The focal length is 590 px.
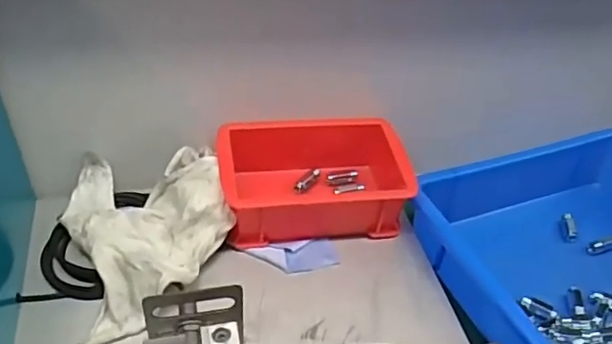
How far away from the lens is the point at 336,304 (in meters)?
0.428

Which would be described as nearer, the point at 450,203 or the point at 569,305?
the point at 569,305

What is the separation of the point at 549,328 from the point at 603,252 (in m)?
0.118

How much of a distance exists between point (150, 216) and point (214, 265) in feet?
0.201

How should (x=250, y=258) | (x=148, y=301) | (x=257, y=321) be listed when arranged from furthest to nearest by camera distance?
(x=250, y=258) > (x=257, y=321) > (x=148, y=301)

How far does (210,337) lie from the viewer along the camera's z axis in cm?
31.7

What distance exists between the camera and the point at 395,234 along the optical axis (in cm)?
48.3

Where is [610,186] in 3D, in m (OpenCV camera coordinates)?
(0.297, 0.015, 0.566)

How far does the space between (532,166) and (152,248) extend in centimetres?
34.4

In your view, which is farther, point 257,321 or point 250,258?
point 250,258

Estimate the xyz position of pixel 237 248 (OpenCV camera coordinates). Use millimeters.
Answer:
(-54, 60, 460)

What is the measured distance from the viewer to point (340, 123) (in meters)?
0.510

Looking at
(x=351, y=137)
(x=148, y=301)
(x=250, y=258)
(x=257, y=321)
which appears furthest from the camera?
(x=351, y=137)

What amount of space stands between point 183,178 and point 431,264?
21.1 centimetres

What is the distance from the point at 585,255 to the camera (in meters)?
0.512

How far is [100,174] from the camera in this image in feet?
1.600

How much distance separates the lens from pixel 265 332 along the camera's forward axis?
0.406 meters

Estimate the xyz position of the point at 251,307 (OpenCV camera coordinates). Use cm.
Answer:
(-3.9, 9.8, 42.1)

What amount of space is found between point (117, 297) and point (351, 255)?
0.178 m

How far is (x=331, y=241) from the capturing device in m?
0.473

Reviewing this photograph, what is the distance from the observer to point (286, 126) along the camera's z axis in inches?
19.90

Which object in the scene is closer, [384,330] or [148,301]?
[148,301]

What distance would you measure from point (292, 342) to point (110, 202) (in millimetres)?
188
